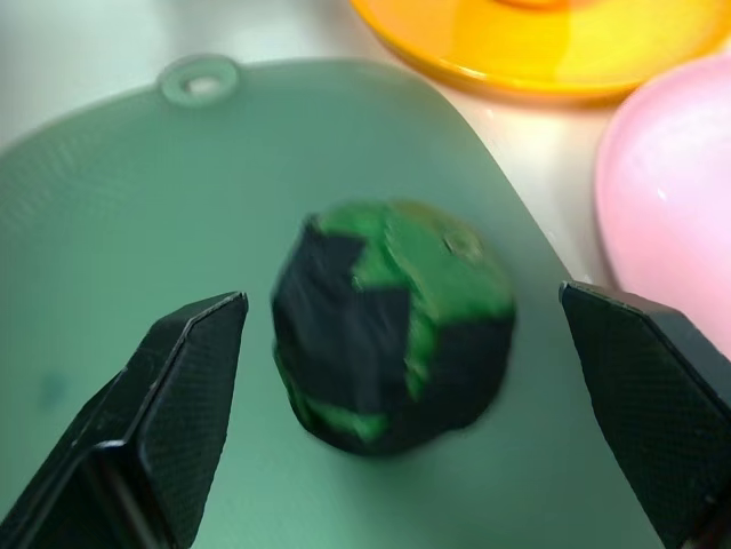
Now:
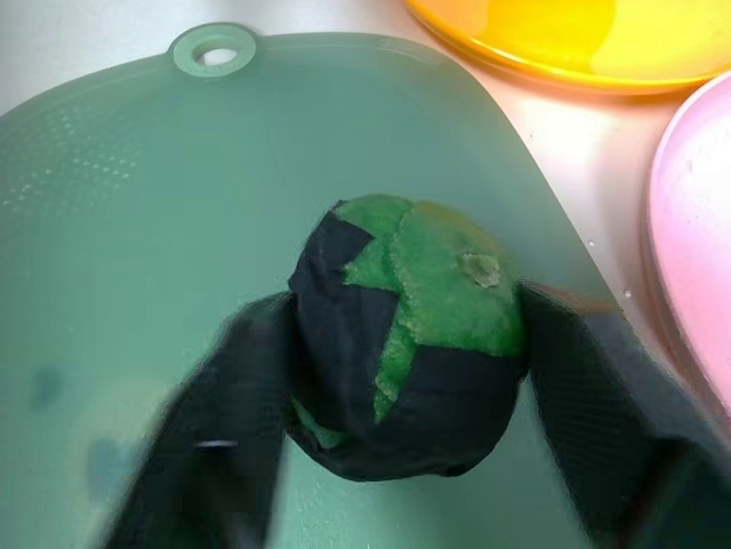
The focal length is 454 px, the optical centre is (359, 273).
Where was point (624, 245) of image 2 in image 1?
[583, 235]
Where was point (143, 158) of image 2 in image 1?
[136, 179]
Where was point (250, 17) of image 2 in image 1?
[232, 49]
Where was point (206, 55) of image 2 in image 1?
[192, 85]
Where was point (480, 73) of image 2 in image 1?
[445, 88]
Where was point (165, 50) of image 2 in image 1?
[152, 81]
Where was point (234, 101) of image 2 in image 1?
[219, 124]
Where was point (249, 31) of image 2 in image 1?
[231, 61]
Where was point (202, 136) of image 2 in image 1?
[191, 157]
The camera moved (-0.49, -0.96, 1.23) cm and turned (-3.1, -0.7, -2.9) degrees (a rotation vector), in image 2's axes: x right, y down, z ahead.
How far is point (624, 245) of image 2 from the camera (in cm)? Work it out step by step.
Match in image 1: (583, 235)
Lens distortion: small
Without the rotation = (583, 235) rotated by (3.1, 0.7, 2.9) degrees = (593, 222)
Parallax in x = 593 - 624 = -31 px
Pixels from centre = 593 - 359 = 234 px
Depth = (focal length * move right - pixels from centre * move ahead) / parallax = (454 * (-0.49) - 234 * 1.23) / (-31) = (-222.46 - 287.82) / (-31) = -510.28 / (-31) = 16.5 cm
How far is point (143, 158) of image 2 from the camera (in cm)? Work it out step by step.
Match in image 1: (136, 179)
Lens distortion: small
Without the rotation = (136, 179) rotated by (3.1, 0.7, 2.9) degrees = (146, 143)
Parallax in y = 143 - 158 = -15 px
Pixels from centre = 143 - 273 = -130 px
Depth = (focal length * move down - pixels from centre * move ahead) / parallax = (454 * (-0.96) - (-130) * 1.23) / (-15) = (-435.84 - (-159.9)) / (-15) = -275.94 / (-15) = 18.4 cm
